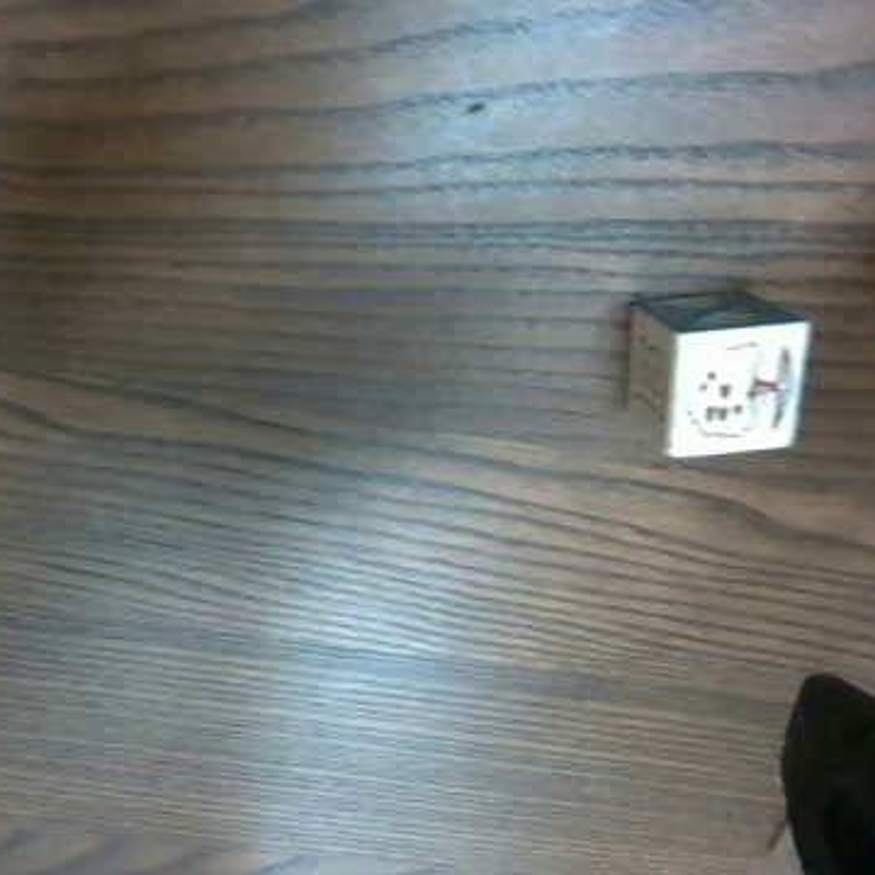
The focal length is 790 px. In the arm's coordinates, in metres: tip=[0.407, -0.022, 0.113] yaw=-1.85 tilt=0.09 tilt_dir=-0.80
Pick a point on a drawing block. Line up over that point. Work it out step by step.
Drawing block: pixel (715, 343)
Spot straight below the gripper: (339, 397)
Error right in the image ~ 0.082 m
Error up in the image ~ 0.022 m
Image right, in the arm's axes = (cos(yaw), sin(yaw)) = (cos(-1.85), sin(-1.85)) = (-0.276, -0.961)
Image up, in the arm's axes = (-sin(yaw), cos(yaw)) = (0.961, -0.276)
Move = error right * image right + error up * image up = 0.082 * (-0.276, -0.961) + 0.022 * (0.961, -0.276) = (-0.001, -0.085) m
New position = tip + move = (0.407, -0.022) + (-0.001, -0.085) = (0.406, -0.107) m
Distance to move = sqrt((-0.001)**2 + (-0.085)**2) = 0.085 m
Lined up before moving (within 0.02 m)? 0.085 >= 0.02, so no
